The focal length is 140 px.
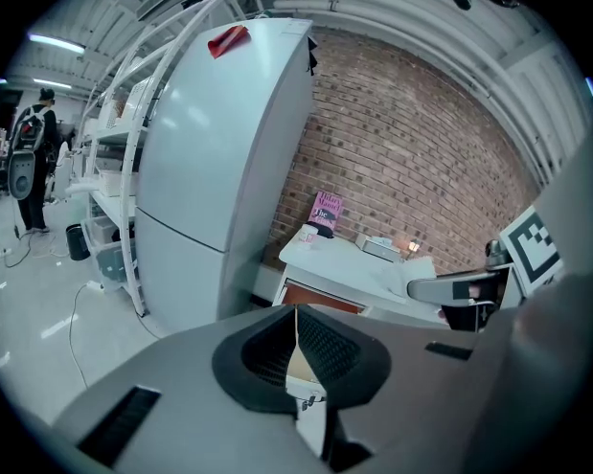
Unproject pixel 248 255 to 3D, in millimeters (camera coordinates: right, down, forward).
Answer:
(-229, 88, 670)

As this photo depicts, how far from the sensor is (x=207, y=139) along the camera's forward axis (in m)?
0.321

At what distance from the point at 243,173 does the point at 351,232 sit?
2.554 ft

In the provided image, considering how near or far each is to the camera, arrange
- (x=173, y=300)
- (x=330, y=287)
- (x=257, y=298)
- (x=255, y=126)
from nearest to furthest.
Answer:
(x=255, y=126)
(x=330, y=287)
(x=173, y=300)
(x=257, y=298)

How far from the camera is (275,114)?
1.195 feet

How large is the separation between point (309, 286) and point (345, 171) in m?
0.744

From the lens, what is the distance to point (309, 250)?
505mm

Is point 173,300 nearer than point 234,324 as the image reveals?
No

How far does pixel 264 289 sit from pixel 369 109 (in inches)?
59.15

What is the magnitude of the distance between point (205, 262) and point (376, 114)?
1.268 meters

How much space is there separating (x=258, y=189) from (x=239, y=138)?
196mm

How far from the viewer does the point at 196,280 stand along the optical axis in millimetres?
439

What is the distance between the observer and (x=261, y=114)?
295 mm

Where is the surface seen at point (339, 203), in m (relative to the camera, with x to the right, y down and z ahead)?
(0.267, -0.208, 0.865)

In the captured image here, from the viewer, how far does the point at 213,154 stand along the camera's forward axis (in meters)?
0.330

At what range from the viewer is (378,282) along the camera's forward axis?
428mm

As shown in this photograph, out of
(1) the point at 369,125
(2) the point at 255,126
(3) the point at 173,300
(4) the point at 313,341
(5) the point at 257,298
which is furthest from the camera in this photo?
(5) the point at 257,298

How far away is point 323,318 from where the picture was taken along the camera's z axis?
0.275 feet

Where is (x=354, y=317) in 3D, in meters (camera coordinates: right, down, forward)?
(0.038, 0.052, 0.083)

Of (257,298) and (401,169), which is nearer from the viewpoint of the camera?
(401,169)

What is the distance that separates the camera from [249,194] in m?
0.440

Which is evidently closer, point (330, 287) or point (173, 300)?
point (330, 287)

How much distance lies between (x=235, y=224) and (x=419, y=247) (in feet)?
3.908
